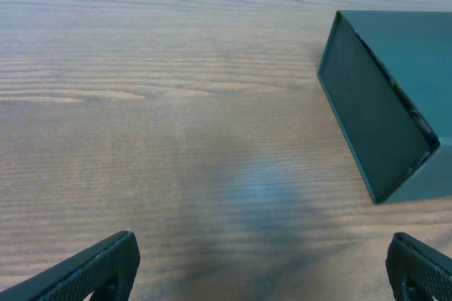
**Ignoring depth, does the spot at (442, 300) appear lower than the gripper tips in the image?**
yes

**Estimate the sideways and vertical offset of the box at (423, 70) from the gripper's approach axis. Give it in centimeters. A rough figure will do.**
right 13 centimeters / up 4 centimeters

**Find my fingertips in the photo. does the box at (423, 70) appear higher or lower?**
higher

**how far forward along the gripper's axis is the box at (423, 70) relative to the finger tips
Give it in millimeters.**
roughly 145 millimeters

